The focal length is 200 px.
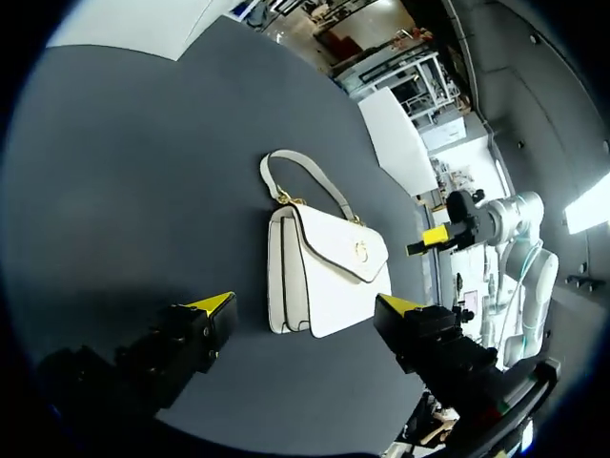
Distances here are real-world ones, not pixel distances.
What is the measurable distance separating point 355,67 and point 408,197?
2.973m

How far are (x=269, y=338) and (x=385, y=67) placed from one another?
3.480 meters

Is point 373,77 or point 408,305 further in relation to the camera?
point 373,77

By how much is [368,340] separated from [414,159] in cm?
52.4

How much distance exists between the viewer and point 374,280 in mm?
271

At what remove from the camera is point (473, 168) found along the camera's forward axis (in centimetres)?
389.4

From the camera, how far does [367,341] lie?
1.047ft

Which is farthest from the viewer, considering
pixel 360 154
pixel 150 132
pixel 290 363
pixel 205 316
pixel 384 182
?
pixel 384 182

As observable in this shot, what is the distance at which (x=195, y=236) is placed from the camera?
16.9 centimetres

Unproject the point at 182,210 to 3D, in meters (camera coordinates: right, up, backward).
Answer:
(-0.115, 0.016, -0.164)

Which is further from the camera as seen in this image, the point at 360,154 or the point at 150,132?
the point at 360,154

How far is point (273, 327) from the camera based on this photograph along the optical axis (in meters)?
0.197

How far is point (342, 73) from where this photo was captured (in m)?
2.689

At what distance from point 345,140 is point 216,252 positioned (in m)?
0.415

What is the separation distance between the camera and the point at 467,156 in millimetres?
3828

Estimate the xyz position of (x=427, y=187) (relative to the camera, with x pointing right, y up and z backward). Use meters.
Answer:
(0.517, 0.168, -0.725)

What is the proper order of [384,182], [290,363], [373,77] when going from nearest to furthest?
1. [290,363]
2. [384,182]
3. [373,77]

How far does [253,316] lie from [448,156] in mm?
5984

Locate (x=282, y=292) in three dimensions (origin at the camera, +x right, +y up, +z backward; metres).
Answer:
(-0.022, -0.065, -0.194)

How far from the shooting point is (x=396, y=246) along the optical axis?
0.527m

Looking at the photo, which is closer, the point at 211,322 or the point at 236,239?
the point at 211,322

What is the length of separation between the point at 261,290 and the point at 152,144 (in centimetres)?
19.4

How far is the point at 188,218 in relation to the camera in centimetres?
16.7
